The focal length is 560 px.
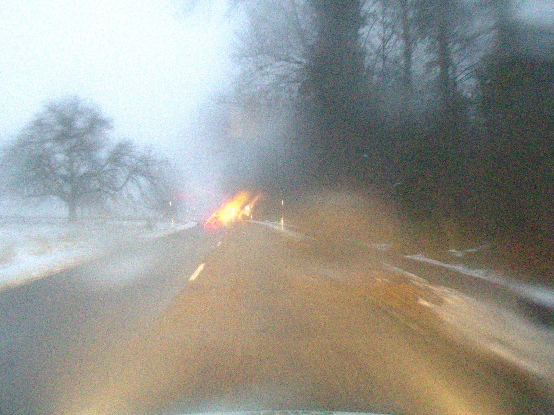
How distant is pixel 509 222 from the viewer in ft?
48.6

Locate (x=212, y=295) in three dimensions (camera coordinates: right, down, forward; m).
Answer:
(-1.21, 1.55, 10.36)

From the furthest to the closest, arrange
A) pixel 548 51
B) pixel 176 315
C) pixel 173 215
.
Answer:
1. pixel 173 215
2. pixel 548 51
3. pixel 176 315

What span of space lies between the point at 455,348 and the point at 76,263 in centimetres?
1206

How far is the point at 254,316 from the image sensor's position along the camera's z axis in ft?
27.0

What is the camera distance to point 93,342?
6.59m

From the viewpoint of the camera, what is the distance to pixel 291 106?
28938 mm

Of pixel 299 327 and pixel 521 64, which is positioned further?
pixel 521 64

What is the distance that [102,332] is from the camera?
7.06 meters

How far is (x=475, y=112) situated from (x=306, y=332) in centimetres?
915

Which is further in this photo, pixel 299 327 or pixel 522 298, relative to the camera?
pixel 522 298

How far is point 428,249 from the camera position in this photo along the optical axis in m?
20.1

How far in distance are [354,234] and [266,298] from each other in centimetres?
2555

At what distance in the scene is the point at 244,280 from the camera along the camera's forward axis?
40.7 feet

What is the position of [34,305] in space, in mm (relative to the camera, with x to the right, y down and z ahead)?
(-4004, 1551, 9125)

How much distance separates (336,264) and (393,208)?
11.4 m

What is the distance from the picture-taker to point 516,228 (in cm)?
1276

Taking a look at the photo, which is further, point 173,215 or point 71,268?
point 173,215

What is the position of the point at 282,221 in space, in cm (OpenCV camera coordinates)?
(43, 109, 4615)

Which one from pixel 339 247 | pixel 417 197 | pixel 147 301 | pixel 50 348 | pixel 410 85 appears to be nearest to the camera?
pixel 50 348

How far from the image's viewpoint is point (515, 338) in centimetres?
657

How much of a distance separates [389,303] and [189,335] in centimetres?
427

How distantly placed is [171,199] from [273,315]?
37586mm
